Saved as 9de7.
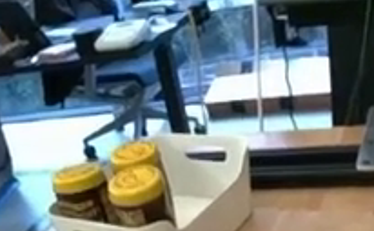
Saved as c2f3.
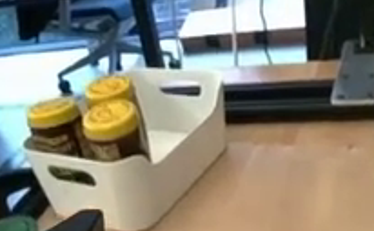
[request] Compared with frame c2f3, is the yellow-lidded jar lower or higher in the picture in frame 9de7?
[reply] lower
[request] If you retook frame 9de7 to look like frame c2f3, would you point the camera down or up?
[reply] down
